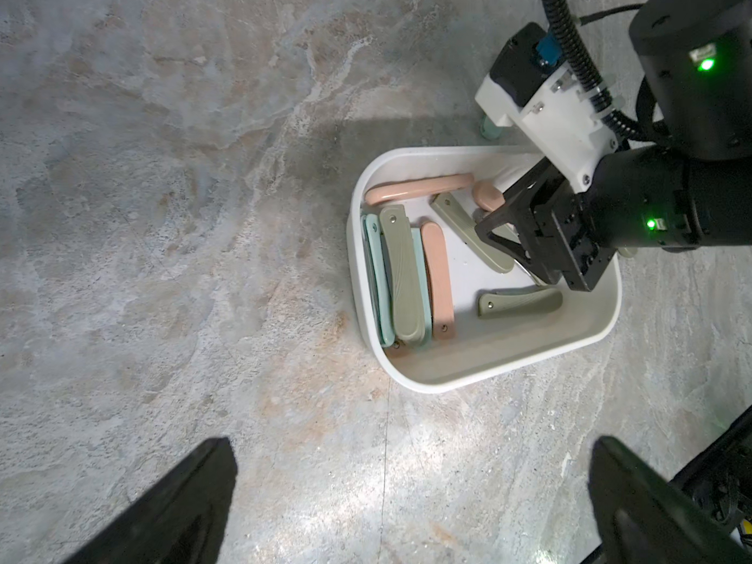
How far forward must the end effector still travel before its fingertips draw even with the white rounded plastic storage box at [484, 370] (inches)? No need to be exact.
5 in

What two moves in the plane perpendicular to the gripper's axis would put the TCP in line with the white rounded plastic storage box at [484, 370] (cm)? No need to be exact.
right by 6 cm, then down by 10 cm

